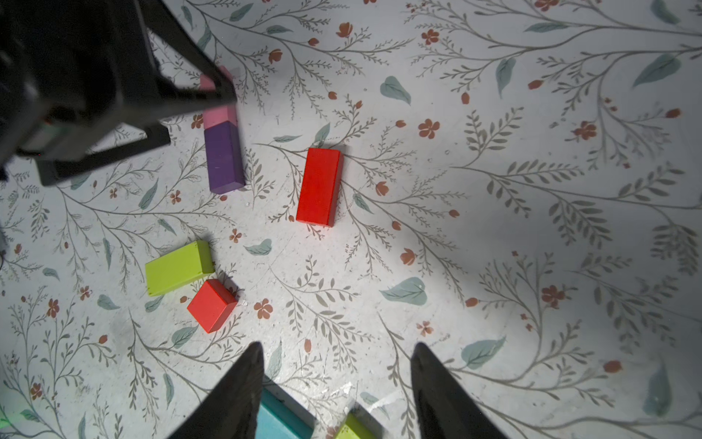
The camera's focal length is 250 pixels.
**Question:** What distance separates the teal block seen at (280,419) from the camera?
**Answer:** 0.184 m

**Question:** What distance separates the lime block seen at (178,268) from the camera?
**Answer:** 0.217 m

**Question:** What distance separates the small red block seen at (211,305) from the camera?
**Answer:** 0.206 m

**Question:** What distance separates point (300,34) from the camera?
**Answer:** 0.248 m

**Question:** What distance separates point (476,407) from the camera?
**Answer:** 0.067 m

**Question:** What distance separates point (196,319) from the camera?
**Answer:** 0.207 m

